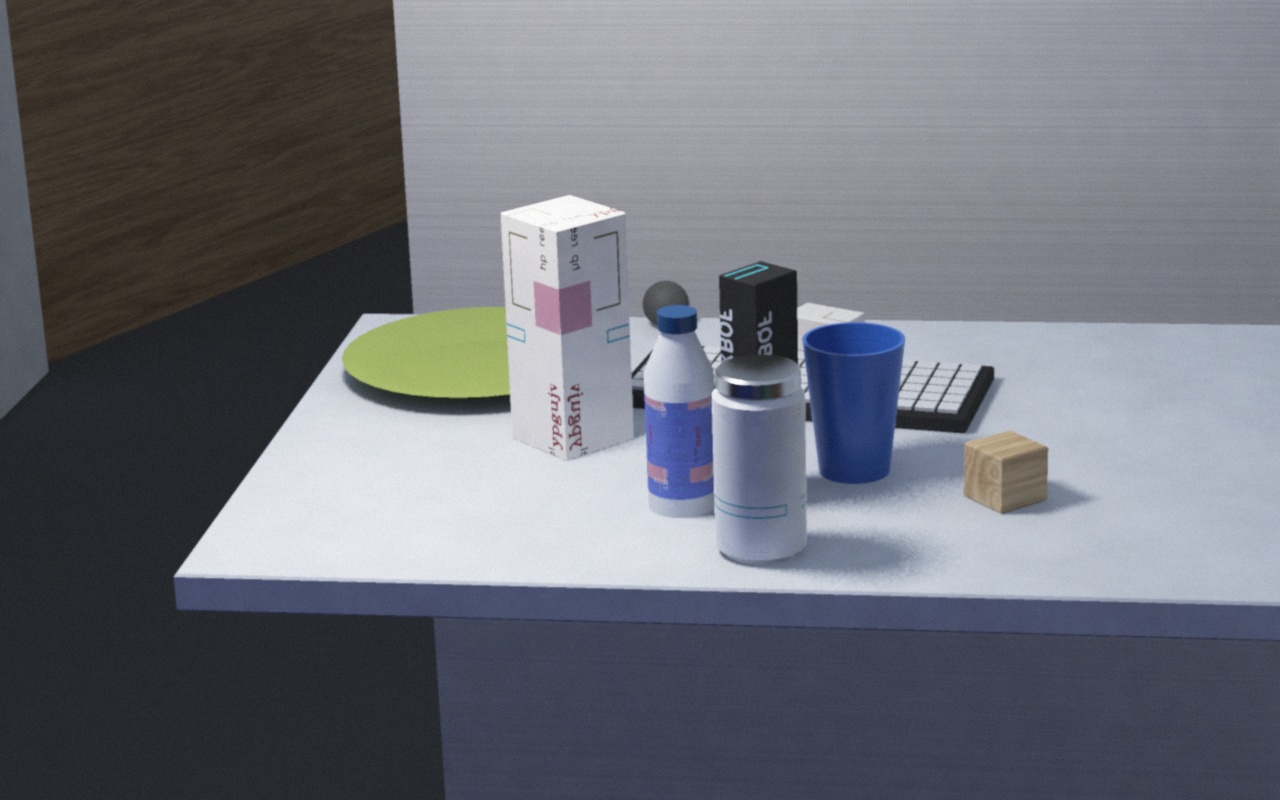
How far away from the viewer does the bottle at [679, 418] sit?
6.6 ft.
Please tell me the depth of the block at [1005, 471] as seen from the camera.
6.6 ft.
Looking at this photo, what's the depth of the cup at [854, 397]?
6.8 ft.
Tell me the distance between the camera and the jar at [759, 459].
6.3 ft.
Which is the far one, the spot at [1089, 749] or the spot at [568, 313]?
The spot at [1089, 749].
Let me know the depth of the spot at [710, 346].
7.7 ft.
